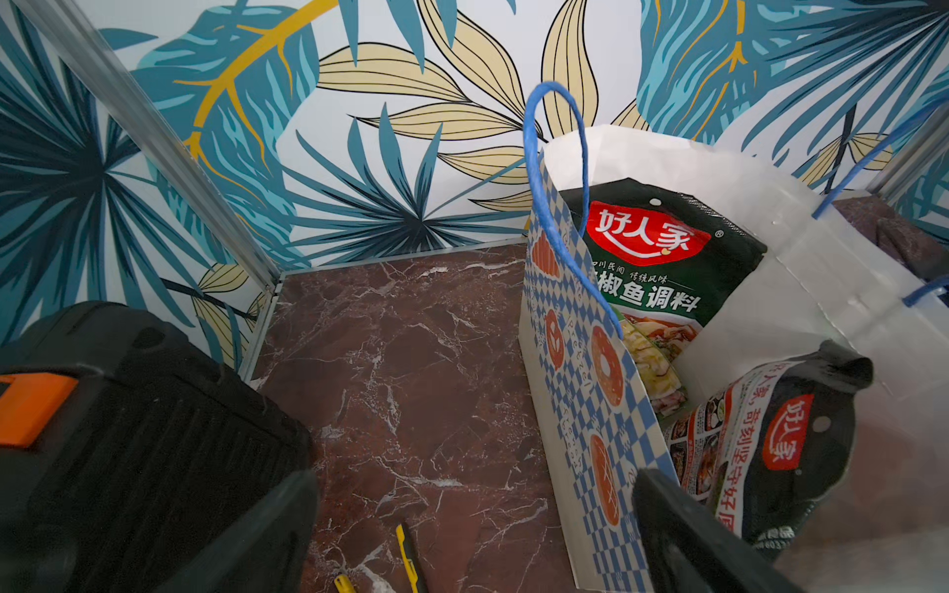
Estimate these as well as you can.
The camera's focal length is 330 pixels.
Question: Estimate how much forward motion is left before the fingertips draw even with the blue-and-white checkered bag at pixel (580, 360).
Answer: 11.7 cm

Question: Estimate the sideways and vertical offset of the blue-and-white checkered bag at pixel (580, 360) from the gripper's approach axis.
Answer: 7.1 cm to the right, then 4.8 cm down

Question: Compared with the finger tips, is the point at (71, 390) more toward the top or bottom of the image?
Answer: top

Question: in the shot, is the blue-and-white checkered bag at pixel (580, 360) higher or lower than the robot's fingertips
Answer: higher

